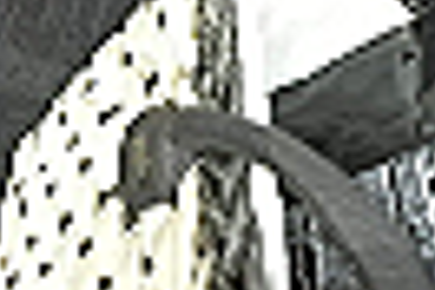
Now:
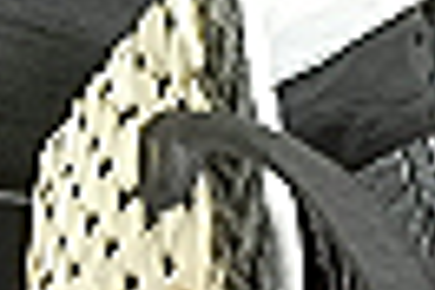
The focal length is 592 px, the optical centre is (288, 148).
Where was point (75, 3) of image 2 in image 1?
[42, 12]
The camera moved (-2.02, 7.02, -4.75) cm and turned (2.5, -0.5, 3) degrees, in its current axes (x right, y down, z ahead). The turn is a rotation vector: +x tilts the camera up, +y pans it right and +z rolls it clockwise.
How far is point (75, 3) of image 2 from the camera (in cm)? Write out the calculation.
Same point in image 1: (42, 12)
Lens distortion: small
Corrected for the turn = (42, 12) rotated by (-2.5, 0.5, -3) degrees = (44, 52)
Shift in y = 52 - 3 = 49 px
Pixels from centre = 52 - 148 = -96 px
Depth = (focal length * move down - pixels from centre * move ahead) / shift = (592 * 7.02 - (-96) * (-4.75)) / 49 = (4155.84 - 456) / 49 = 3699.84 / 49 = 75.5 cm
